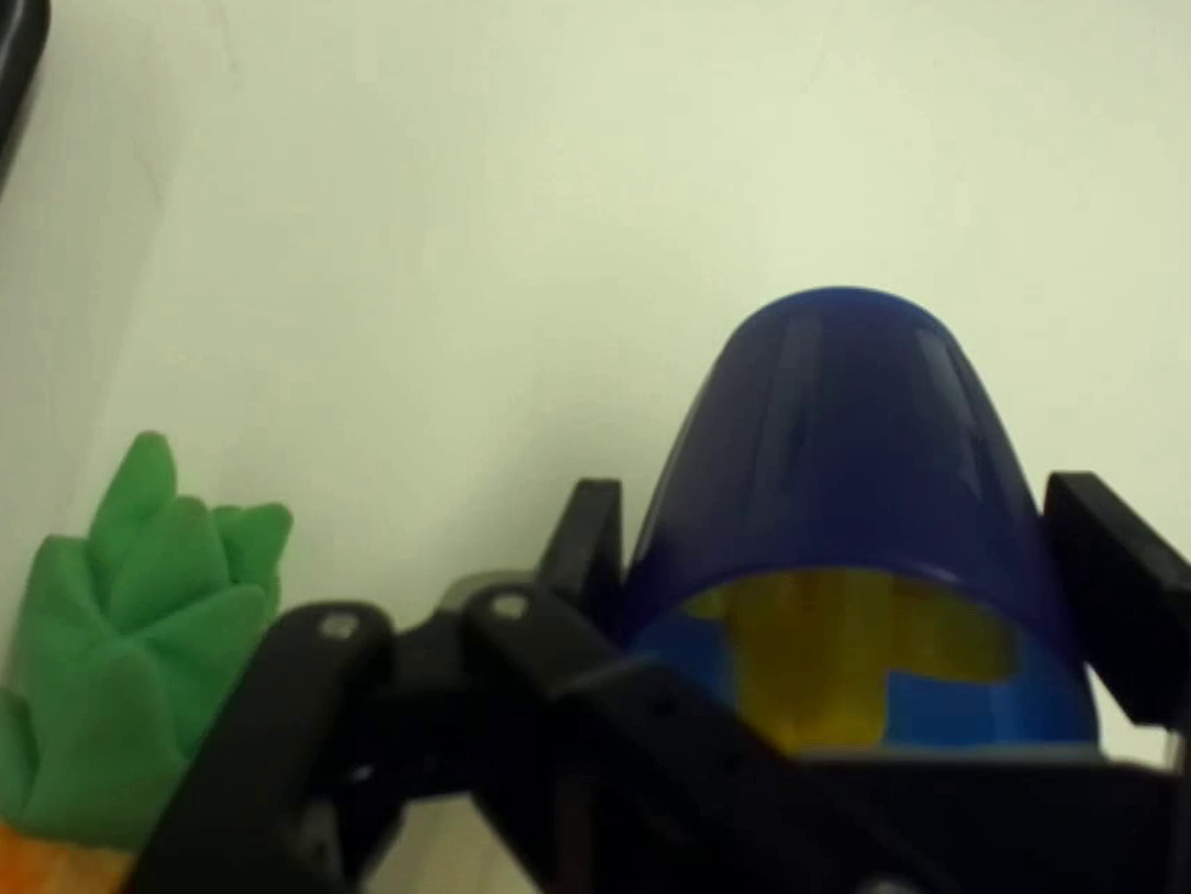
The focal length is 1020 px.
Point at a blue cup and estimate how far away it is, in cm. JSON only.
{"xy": [845, 449], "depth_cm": 14.7}
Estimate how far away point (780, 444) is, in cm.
15.2
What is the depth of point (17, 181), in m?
0.247
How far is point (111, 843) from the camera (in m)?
0.182
